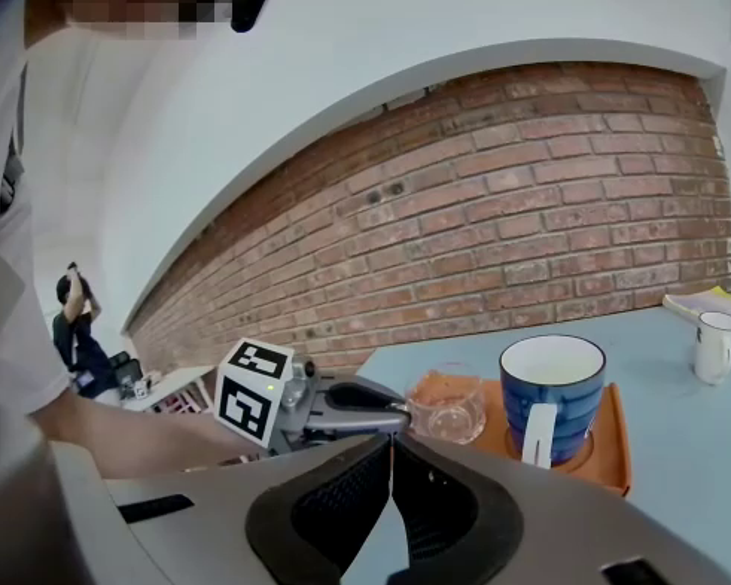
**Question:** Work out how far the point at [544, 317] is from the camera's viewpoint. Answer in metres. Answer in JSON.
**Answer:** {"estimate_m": 0.478}

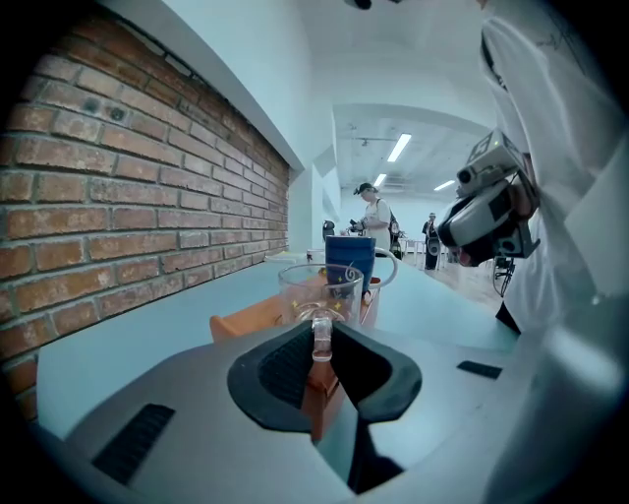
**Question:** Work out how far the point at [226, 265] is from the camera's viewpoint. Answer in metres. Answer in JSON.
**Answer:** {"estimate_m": 0.521}

